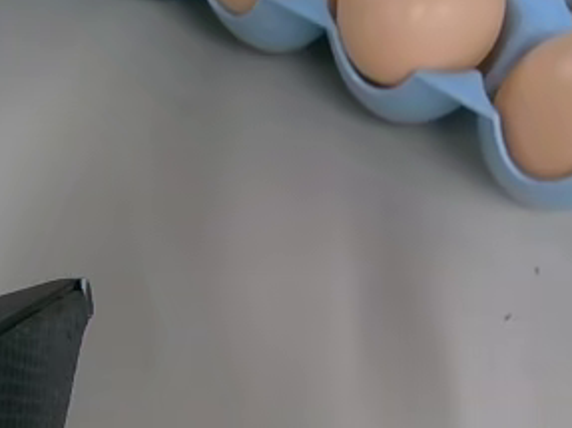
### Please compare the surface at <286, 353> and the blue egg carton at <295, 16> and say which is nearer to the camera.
the surface at <286, 353>

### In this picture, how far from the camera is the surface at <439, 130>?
226mm

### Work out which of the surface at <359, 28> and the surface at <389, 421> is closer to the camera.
the surface at <389, 421>

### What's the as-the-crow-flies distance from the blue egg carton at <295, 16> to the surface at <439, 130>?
52mm

